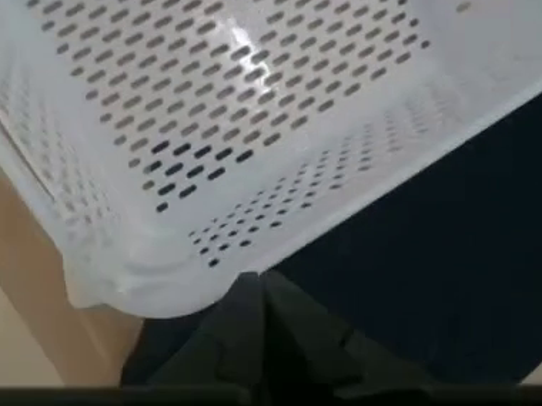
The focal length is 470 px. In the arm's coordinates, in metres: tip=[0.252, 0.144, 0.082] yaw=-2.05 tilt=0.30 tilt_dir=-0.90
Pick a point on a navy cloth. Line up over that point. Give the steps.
Navy cloth: at (442, 235)
Where the gripper would land: (215, 236)
Gap right in the picture ~ 0.110 m
Gap up in the picture ~ -0.003 m
Picture right, in the arm's axes = (cos(yaw), sin(yaw)) = (cos(-2.05), sin(-2.05)) = (-0.461, -0.887)
Picture up, in the arm's axes = (-sin(yaw), cos(yaw)) = (0.887, -0.461)
Move = gap right * picture right + gap up * picture up = 0.110 * (-0.461, -0.887) + (-0.003) * (0.887, -0.461) = (-0.053, -0.096) m
Goal = tip + move = (0.252, 0.144) + (-0.053, -0.096) = (0.199, 0.048) m
Distance to move = sqrt((-0.053)**2 + (-0.096)**2) = 0.110 m
Lined up before the move (within 0.02 m)? 0.110 >= 0.02, so no
